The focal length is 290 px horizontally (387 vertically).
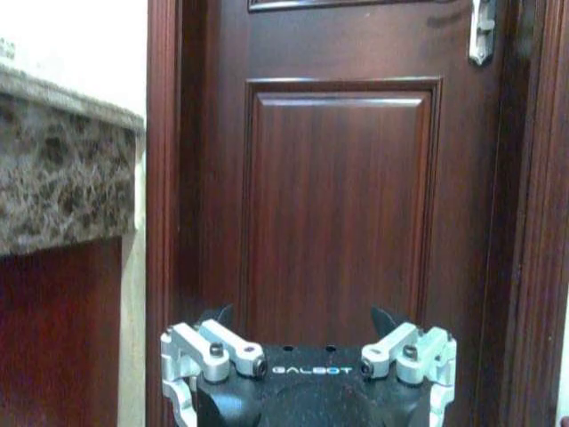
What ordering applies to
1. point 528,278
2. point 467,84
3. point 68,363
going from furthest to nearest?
point 467,84 > point 68,363 > point 528,278

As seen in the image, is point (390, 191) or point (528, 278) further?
point (390, 191)

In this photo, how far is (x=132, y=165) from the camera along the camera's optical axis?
2.085 feet

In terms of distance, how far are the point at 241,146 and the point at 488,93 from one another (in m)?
0.549

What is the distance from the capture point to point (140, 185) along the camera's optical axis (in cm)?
65.0

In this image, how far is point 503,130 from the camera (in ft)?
1.896

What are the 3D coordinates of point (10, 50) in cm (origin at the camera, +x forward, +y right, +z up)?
(69.1, -67.4, 29.9)

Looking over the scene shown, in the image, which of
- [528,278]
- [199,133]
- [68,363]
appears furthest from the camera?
[199,133]

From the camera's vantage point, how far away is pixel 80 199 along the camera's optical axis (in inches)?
20.49

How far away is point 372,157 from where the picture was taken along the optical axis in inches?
25.70

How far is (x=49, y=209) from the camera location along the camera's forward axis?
46.8cm

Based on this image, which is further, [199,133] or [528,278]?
[199,133]

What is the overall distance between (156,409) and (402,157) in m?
0.701

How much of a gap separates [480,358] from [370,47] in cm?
55.7

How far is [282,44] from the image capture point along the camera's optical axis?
685 mm

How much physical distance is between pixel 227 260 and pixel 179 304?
0.446ft

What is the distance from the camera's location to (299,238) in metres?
0.692

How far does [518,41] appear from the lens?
0.552m

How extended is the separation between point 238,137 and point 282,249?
0.233m

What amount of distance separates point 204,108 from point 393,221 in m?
0.500

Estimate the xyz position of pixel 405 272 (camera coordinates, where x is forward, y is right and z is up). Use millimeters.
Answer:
(648, 260, -94)

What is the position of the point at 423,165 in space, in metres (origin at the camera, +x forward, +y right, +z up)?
(0.633, 0.293, 0.085)
